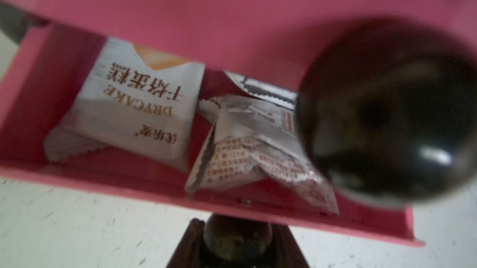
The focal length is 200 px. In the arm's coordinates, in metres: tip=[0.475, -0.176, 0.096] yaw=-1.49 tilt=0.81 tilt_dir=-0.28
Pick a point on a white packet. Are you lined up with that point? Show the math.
White packet: pixel (155, 90)
Going straight down, the gripper lands at: (238, 228)
Gap right in the image ≈ -0.044 m
Gap up in the image ≈ 0.060 m
Image right, in the arm's axes = (cos(yaw), sin(yaw)) = (cos(-1.49), sin(-1.49)) = (0.081, -0.997)
Image up, in the arm's axes = (-sin(yaw), cos(yaw)) = (0.997, 0.081)
Move = gap right × image right + gap up × image up = -0.044 × (0.081, -0.997) + 0.060 × (0.997, 0.081) = (0.056, 0.049) m
Goal = tip + move = (0.475, -0.176) + (0.056, 0.049) = (0.531, -0.127) m
Distance to move = √(0.056² + 0.049²) = 0.074 m
Lined up (within 0.02 m)? 0.074 ≥ 0.02, so no
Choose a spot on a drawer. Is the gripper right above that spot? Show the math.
Drawer: pixel (36, 86)
Going straight down, the gripper lands at: (238, 228)
Gap right in the image ≈ -0.079 m
Gap up in the image ≈ 0.050 m
Image right, in the arm's axes = (cos(yaw), sin(yaw)) = (cos(-1.49), sin(-1.49)) = (0.081, -0.997)
Image up, in the arm's axes = (-sin(yaw), cos(yaw)) = (0.997, 0.081)
Move = gap right × image right + gap up × image up = -0.079 × (0.081, -0.997) + 0.050 × (0.997, 0.081) = (0.043, 0.083) m
Goal = tip + move = (0.475, -0.176) + (0.043, 0.083) = (0.518, -0.093) m
Distance to move = √(0.043² + 0.083²) = 0.093 m
Lined up (within 0.02 m)? 0.093 ≥ 0.02, so no
